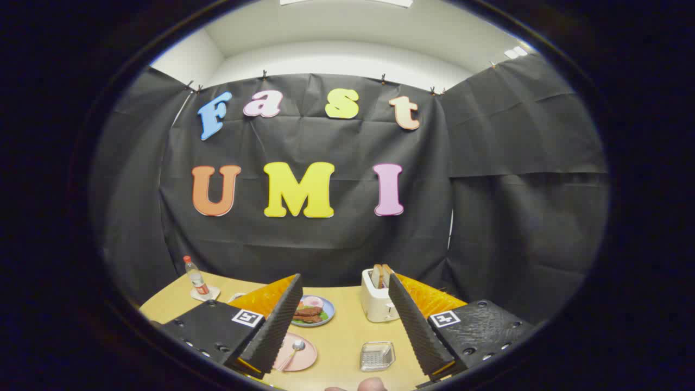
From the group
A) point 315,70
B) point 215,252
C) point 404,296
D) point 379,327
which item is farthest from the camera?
point 315,70

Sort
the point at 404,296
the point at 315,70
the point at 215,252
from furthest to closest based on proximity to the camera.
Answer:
the point at 315,70, the point at 215,252, the point at 404,296

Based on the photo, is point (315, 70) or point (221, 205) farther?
point (315, 70)

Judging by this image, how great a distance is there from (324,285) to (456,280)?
76.0 centimetres

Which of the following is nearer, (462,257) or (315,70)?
(462,257)

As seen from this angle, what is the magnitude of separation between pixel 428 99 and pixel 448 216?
3.166 feet

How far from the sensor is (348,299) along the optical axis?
24.19 inches

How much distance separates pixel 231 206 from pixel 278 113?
63.7cm

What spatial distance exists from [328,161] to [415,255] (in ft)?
2.541

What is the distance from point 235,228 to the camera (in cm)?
74.2

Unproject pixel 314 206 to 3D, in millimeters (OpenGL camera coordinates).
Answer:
(-191, -45, -856)

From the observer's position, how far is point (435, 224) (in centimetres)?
92.0

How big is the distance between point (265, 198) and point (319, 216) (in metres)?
0.297

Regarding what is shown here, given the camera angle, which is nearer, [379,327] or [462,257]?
[379,327]

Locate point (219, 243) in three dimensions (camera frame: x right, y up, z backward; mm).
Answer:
(-715, -276, -701)

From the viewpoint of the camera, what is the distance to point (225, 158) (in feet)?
2.441

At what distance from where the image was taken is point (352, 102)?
932 mm

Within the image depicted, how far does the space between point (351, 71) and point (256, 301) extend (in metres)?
1.403

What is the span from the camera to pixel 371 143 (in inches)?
37.40

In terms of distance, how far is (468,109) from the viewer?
737mm

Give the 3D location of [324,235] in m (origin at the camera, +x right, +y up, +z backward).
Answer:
(-0.140, -0.213, -0.850)

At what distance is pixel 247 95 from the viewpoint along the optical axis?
0.756 meters

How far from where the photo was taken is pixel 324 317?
470 millimetres
